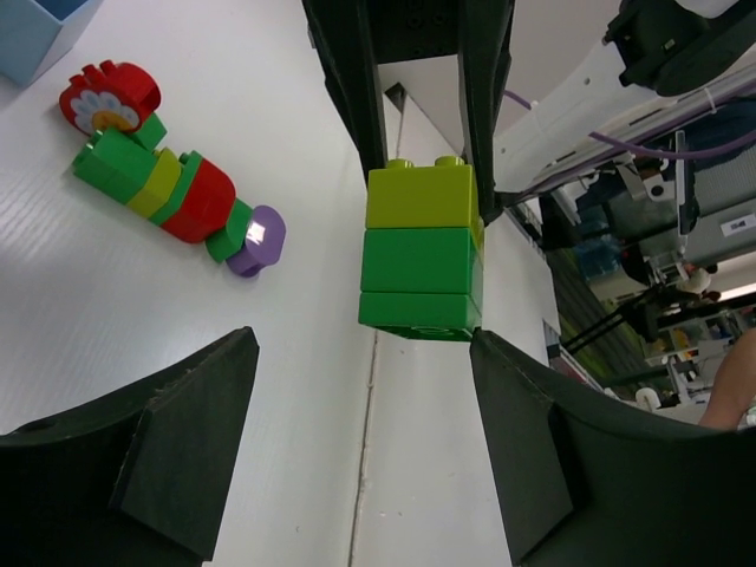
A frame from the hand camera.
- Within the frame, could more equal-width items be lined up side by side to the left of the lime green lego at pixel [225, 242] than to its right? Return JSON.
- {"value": "no"}
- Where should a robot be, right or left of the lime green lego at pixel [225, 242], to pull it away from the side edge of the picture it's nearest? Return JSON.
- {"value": "right"}
